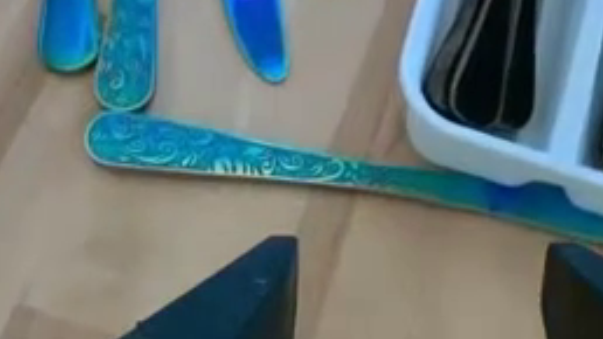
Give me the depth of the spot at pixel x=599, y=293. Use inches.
3.3 inches
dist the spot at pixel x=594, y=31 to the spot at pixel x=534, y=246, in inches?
3.1 inches
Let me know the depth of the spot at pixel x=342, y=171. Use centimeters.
25.5 centimeters
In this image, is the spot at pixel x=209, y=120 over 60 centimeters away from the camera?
no
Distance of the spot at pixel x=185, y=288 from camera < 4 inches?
no
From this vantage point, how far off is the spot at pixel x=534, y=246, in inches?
9.9 inches
